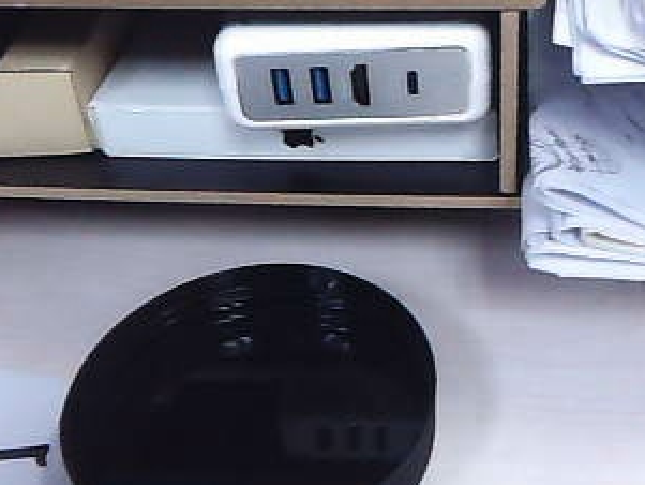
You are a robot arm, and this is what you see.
**Straight-line distance, point (112, 331) to point (598, 262)?
Options: 10.0 centimeters | 14.3 centimeters**
14.3 centimeters

**For this image, determine the depth of point (221, 425).
Options: 44.8 centimeters | 10.8 centimeters | 27.9 centimeters | 17.4 centimeters**
27.9 centimeters

**distance camera point (223, 365)
Options: 29.6 centimeters | 15.8 centimeters**
29.6 centimeters

**please estimate depth for point (598, 262)
Options: 25.5 centimeters | 11.6 centimeters**
25.5 centimeters

